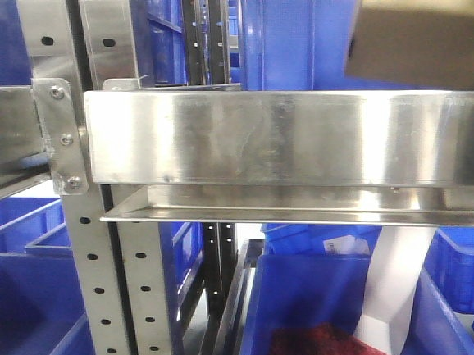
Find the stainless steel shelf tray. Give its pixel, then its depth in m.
(388, 157), 0.293 m
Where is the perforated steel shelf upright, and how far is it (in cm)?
(121, 284), 50.4 cm
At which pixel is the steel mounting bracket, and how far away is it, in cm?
(56, 112), 42.0 cm
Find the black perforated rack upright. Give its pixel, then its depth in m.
(206, 24), 1.013 m
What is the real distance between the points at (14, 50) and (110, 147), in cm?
37.3
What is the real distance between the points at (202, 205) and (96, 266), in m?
0.228
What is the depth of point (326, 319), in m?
0.929
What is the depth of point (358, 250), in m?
0.944
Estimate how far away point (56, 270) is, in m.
0.943
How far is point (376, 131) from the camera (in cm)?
28.8
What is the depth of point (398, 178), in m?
0.297
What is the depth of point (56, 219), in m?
1.350
